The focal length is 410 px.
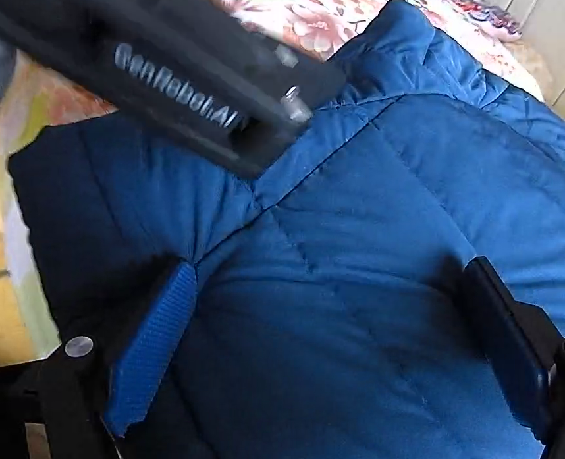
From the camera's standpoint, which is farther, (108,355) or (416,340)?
(416,340)

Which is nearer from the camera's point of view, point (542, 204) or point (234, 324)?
point (234, 324)

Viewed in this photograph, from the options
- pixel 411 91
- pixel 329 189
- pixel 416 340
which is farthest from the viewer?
pixel 411 91

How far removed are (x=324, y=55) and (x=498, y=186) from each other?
24.0cm

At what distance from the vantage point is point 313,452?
0.089m

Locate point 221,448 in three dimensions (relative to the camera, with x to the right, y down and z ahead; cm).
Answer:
(-1.6, 5.6, 9.1)

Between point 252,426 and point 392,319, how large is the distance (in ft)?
0.159

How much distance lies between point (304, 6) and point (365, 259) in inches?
12.68

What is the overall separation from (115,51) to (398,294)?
0.096 metres

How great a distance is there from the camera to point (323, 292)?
0.114 meters

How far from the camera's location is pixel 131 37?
6.4 centimetres

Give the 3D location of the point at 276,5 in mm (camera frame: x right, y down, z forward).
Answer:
(-9, -209, 340)

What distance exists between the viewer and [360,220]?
0.125 metres

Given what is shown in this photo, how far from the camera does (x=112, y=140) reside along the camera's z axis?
0.129 metres

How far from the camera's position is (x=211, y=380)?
0.101 m

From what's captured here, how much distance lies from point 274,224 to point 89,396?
0.249ft

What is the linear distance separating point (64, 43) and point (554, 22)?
1290mm

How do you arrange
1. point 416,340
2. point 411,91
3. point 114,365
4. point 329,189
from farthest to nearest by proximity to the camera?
point 411,91 > point 329,189 > point 416,340 > point 114,365

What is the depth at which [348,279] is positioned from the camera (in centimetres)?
11.7

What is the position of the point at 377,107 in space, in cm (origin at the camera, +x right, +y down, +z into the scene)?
(3.7, -4.7, 15.1)

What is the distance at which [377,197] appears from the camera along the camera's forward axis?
13.0cm

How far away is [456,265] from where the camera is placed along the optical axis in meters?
0.120

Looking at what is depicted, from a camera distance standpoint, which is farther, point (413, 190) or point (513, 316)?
point (413, 190)
